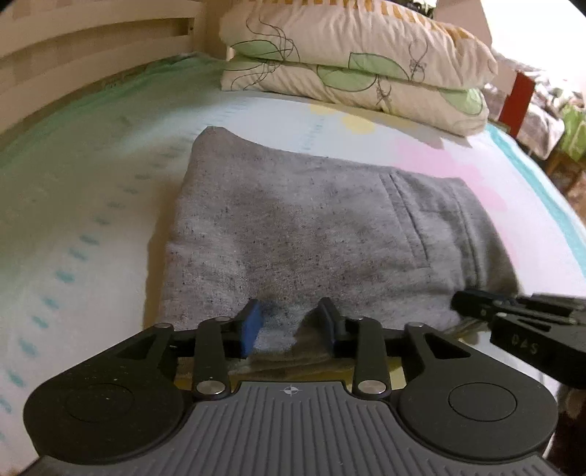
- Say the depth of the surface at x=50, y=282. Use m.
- ~0.141 meters
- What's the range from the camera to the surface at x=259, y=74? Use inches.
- ~18.1 inches
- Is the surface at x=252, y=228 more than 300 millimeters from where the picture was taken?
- No
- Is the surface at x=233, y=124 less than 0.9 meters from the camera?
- Yes
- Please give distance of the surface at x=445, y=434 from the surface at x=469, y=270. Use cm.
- ~16.0 centimeters
